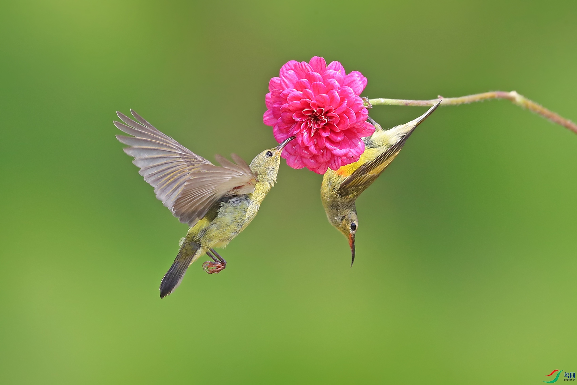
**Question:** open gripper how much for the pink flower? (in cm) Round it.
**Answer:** about 5 centimeters

